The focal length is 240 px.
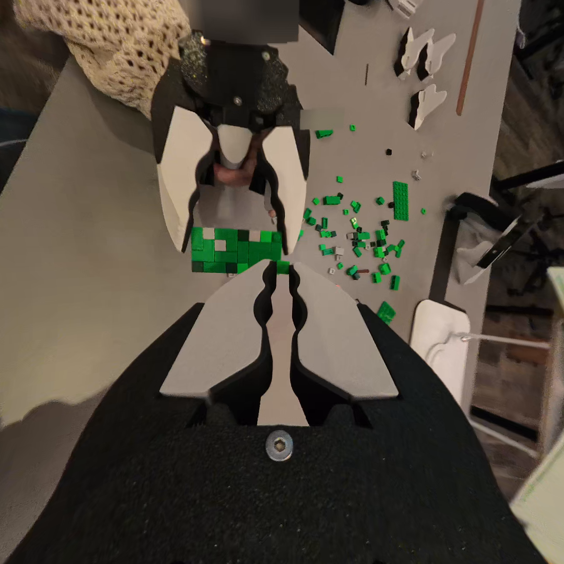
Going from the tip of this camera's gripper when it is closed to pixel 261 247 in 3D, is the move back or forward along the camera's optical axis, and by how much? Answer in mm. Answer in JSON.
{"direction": "forward", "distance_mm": 23}

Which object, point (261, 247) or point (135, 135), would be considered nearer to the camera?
point (261, 247)

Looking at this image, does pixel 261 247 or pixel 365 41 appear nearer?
pixel 261 247

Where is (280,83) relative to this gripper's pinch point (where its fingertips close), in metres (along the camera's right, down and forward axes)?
(-0.001, -0.132, 0.026)

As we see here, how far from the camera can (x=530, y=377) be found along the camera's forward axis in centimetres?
217.2

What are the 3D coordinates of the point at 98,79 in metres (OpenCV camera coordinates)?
(-0.162, -0.179, 0.209)

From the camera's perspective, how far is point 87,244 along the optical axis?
225 millimetres

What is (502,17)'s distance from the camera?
2.039 feet

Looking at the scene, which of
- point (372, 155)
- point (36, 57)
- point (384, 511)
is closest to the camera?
point (384, 511)

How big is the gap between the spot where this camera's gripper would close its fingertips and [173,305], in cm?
16.6

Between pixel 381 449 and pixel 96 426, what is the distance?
65mm

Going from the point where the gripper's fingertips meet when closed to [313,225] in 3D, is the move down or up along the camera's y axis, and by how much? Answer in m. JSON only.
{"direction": "up", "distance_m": 0.070}

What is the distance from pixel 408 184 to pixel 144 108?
40.3cm

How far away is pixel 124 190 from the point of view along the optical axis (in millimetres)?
238

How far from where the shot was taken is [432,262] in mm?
444

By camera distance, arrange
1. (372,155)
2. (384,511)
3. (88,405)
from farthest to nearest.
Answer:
(372,155), (88,405), (384,511)

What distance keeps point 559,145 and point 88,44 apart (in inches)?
160.02

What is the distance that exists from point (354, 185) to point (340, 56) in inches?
8.79

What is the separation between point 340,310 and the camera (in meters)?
0.09

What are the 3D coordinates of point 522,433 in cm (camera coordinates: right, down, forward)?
(111.6, 70.1, 109.7)

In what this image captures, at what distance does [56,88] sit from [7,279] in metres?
0.18

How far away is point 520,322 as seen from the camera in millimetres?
2112

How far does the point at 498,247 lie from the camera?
40.8 cm

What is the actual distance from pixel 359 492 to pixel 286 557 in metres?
0.02

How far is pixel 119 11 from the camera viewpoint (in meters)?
0.19

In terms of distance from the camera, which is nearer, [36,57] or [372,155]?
[372,155]

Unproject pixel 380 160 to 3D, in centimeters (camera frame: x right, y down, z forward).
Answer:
(16.1, -20.0, 38.9)
